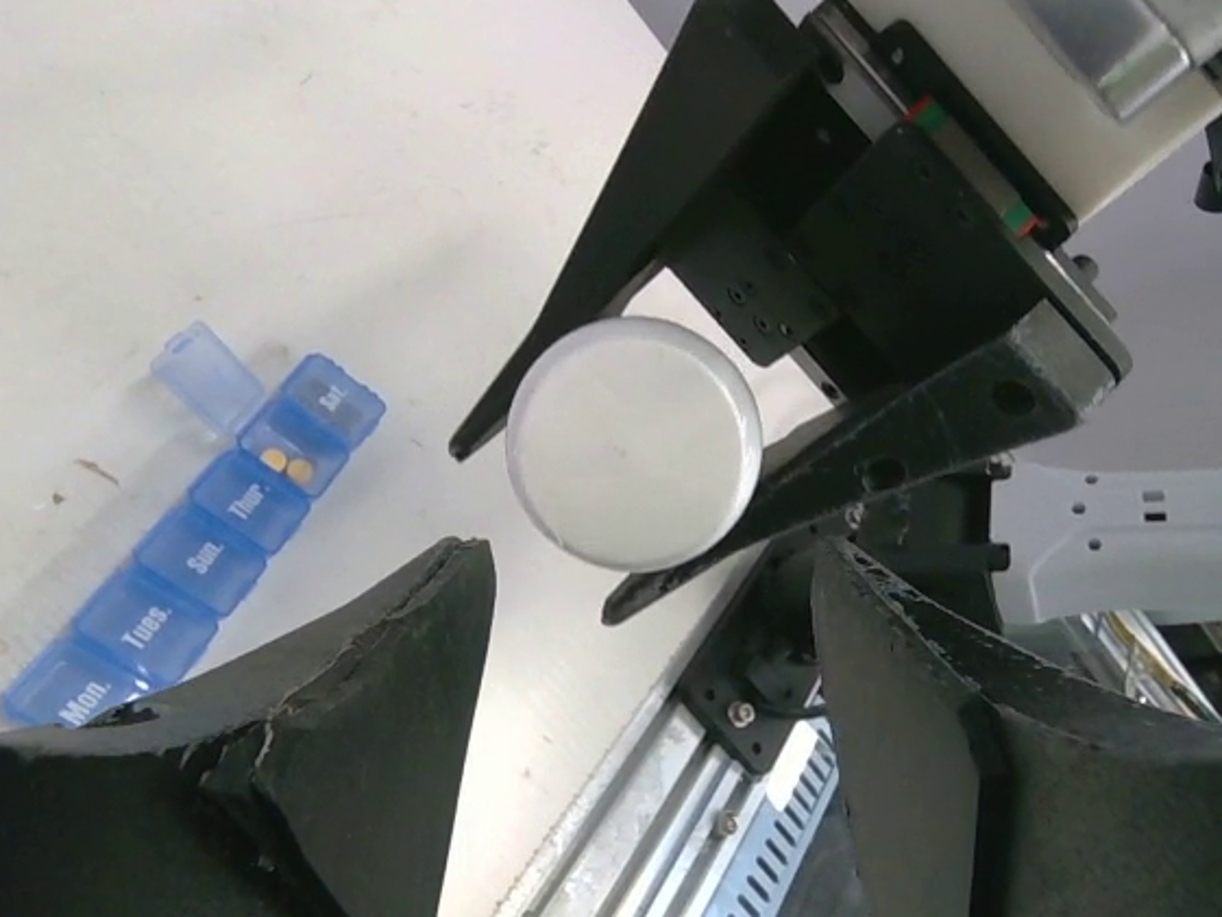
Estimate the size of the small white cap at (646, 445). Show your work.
True size ≈ 4.4 cm
Edges: (508, 445), (761, 445)
Apparent size = 761 - 508 = 253 px
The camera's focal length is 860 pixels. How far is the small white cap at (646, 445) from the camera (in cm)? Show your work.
Depth = focal length × true size / apparent size = 860 × 4.4 / 253 = 15.0 cm
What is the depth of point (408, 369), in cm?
40.7
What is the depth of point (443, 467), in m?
0.401
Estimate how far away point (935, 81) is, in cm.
15.3
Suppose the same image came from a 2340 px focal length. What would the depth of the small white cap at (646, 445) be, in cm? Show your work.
Depth = focal length × true size / apparent size = 2340 × 4.4 / 253 = 40.7 cm
